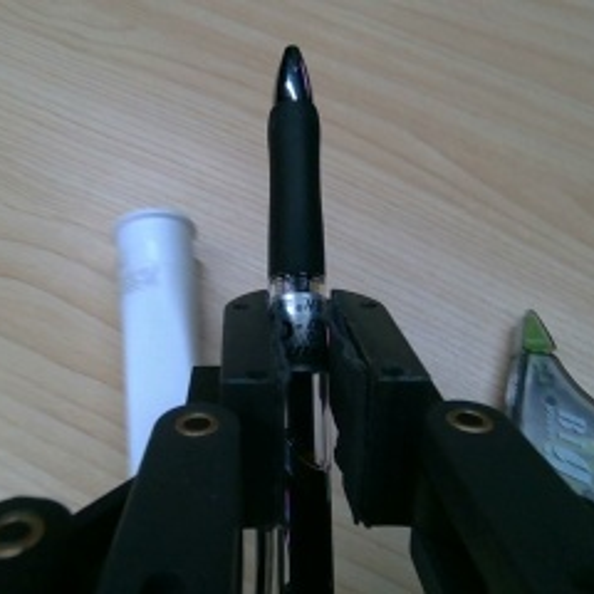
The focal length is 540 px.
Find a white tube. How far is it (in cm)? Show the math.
Location: (157, 325)
Endpoints: (121, 344), (195, 341)
Span in pixels = sqrt((195 - 121)**2 + (344 - 341)**2) = 74 px
True span ~ 2.1 cm
Depth = focal length * true span / span in pixels = 540 * 2.1 / 74 = 15.3 cm
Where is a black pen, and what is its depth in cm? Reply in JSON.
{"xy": [295, 186], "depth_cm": 9.6}
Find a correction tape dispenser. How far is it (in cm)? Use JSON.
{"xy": [580, 434], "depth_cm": 14.1}
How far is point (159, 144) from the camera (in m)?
0.205
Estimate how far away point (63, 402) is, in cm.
16.2
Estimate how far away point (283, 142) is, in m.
0.099
